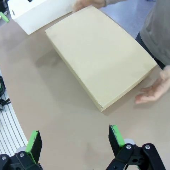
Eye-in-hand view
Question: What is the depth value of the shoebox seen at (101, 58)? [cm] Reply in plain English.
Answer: 36.8 centimetres or so.

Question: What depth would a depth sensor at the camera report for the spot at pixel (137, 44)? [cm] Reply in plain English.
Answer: Looks like 36.7 centimetres.

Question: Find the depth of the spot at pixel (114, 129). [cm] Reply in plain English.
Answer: That's 12.0 centimetres.

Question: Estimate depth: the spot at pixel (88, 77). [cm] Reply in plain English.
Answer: The depth is 35.6 centimetres.

